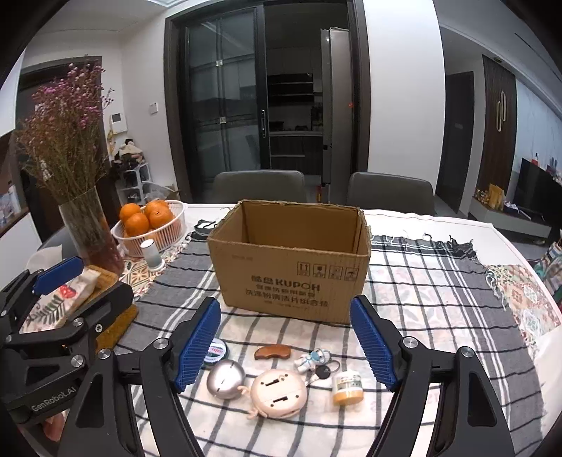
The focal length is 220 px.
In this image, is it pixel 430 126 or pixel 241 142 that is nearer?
pixel 430 126

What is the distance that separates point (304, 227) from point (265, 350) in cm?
23.5

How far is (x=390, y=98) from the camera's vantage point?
1094 mm

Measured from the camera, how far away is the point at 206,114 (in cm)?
145.5

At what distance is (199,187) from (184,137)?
48.9cm

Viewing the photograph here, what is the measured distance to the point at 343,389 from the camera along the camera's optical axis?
21.4cm

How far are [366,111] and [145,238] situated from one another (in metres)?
1.439

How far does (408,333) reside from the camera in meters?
0.307

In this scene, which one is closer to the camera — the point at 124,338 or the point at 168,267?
the point at 124,338

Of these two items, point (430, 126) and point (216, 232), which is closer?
point (216, 232)

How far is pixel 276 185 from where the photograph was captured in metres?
0.777

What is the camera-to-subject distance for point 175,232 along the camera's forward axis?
1.868 feet

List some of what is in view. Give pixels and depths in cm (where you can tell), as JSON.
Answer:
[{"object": "small yellow jar", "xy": [347, 388], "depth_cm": 21.4}, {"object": "beige doll-like toy", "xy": [279, 393], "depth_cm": 21.9}, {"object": "floral pouch", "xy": [66, 295]}, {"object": "astronaut keychain", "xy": [314, 362], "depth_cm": 26.9}, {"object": "small round tin", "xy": [215, 352], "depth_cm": 28.3}, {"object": "open cardboard box", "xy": [291, 267], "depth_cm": 28.7}]

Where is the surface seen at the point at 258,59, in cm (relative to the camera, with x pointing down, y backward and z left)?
(-131.8, -114.8, 18.8)

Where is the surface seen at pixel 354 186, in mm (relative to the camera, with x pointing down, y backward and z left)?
(-207, -763, -263)

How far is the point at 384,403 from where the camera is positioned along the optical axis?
21.3cm

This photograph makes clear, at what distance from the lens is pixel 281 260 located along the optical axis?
0.285 meters

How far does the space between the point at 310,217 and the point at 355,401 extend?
317 mm
